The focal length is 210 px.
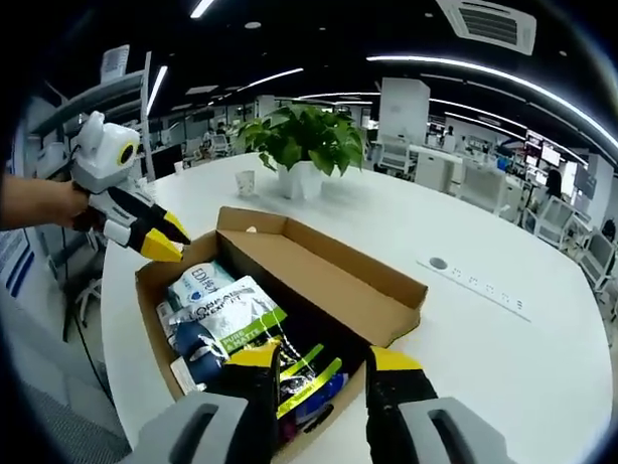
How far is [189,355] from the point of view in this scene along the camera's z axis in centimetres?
15.4

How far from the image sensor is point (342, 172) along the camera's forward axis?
2.136 ft

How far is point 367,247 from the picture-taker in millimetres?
437

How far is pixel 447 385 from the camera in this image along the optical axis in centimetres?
16.5

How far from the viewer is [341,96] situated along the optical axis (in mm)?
5421

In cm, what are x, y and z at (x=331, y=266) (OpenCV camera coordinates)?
(3.8, 5.7, 35.0)

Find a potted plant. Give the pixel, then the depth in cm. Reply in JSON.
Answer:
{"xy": [304, 147], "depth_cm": 55.5}

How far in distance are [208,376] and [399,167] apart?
131.24 inches

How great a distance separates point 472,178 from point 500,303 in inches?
72.82

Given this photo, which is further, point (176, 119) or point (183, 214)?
point (176, 119)

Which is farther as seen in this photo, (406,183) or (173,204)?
(406,183)

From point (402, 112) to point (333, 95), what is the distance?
7.215 ft

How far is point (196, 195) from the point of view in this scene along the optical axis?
770mm

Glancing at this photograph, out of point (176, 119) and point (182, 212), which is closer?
point (182, 212)

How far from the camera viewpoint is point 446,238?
471mm

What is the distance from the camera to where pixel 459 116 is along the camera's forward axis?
14.404 feet

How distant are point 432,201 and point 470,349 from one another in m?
0.624

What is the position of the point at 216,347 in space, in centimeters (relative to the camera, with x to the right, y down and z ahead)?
(-8.9, 10.7, 16.5)
